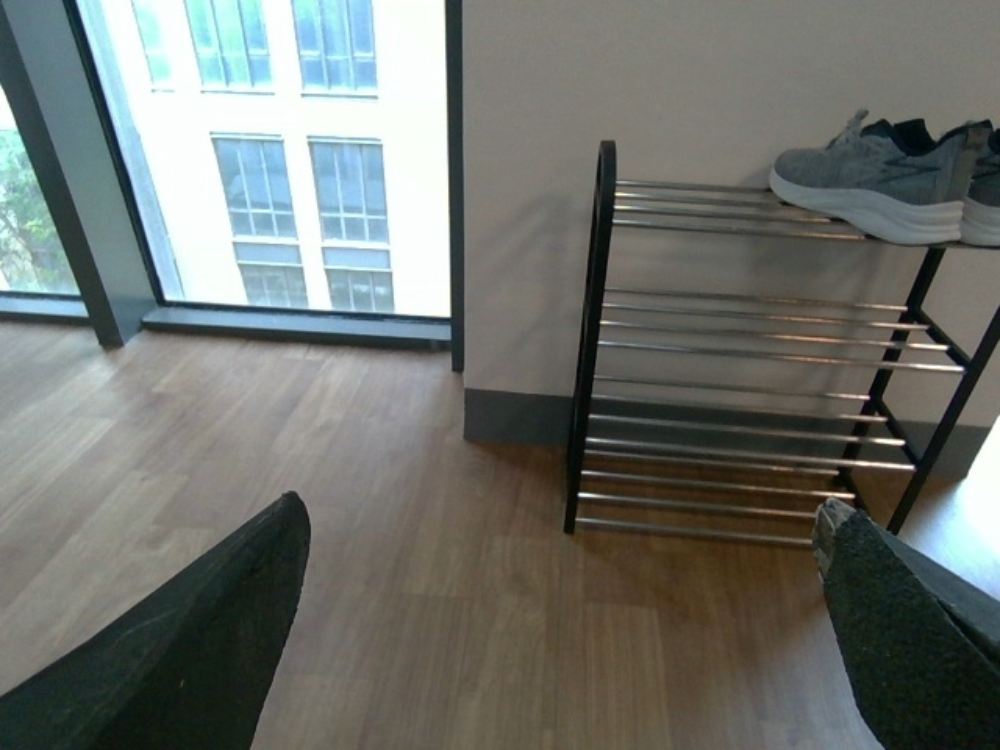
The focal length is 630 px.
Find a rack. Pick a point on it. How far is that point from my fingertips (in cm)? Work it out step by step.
Where the fingertips would meet: at (554, 515), depth ≈ 10.2 cm
Rack: at (589, 338), depth ≈ 79.7 cm
Ahead = object depth - fingertip depth = 79.7 - 10.2 = 69.5 cm
Right of the fingertips ≈ 10.7 cm
Down from the fingertips ≈ -7.9 cm
Distance = √(ahead² + right² + down²) = √(69.5² + 10.7² + (-7.9)²) = 70.8 cm
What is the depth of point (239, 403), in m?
1.170
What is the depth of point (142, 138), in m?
1.476
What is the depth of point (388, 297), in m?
1.587
